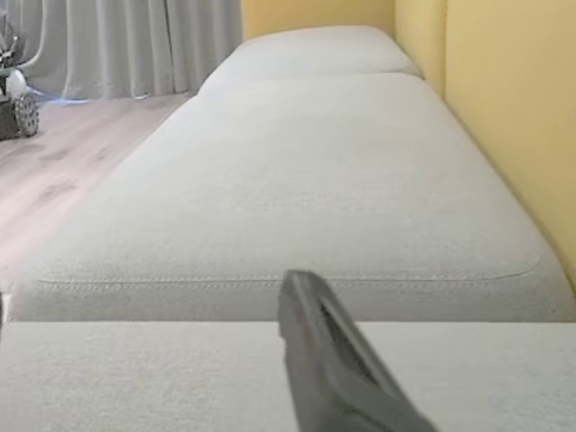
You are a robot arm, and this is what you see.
Question: From where this photo was taken, how far away is the surface at (51, 166)?
Answer: About 2.41 meters from the camera.

Question: Check whether the distance from the camera to the surface at (264, 69) is below 3.4 meters. Answer yes or no.
Answer: yes

Question: Can you see whether the surface at (182, 18) or the surface at (447, 64) is farther from the camera?
Answer: The surface at (182, 18), by depth.

Question: Find out if the surface at (182, 248) is farther than 0.36 meters from the camera
Answer yes or no.
Answer: yes

Question: How far is the surface at (462, 301) from where the picture was taken?
Answer: Its depth is about 0.66 meters.

